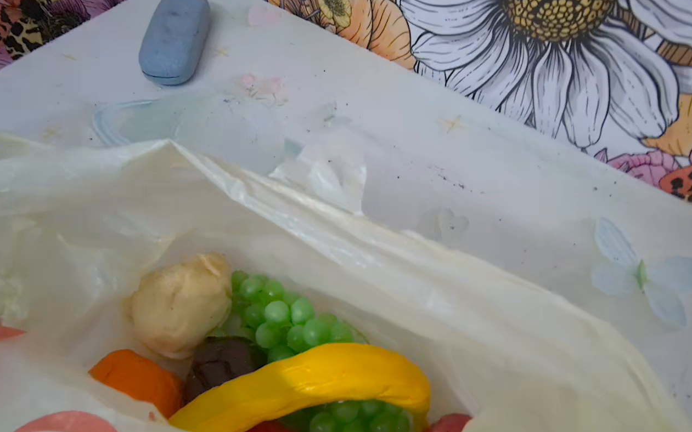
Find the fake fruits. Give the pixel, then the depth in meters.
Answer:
(276, 316), 0.273 meters

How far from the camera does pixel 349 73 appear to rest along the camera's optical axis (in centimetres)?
51.5

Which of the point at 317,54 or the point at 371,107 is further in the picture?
the point at 317,54

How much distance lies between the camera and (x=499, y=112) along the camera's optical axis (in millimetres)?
457

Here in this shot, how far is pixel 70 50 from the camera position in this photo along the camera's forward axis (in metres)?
0.571

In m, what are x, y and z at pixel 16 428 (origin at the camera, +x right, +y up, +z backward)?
(-0.135, -0.083, -0.160)

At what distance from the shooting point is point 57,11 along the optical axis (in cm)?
64.6

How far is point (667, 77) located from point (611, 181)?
10.3 cm

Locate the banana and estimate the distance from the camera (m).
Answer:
[316,378], 0.213 m

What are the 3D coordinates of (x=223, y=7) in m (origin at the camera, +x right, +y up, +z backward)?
(-0.176, 0.283, -0.614)

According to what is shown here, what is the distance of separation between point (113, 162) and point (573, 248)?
370mm

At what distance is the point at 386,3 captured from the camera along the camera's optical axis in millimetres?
484

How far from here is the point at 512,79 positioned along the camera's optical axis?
434mm

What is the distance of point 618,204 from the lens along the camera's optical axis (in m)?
0.369

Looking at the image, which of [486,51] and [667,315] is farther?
[486,51]

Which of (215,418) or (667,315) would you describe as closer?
(215,418)

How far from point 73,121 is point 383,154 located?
14.38 inches

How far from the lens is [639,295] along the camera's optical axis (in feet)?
1.019

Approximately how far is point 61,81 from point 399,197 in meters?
0.454
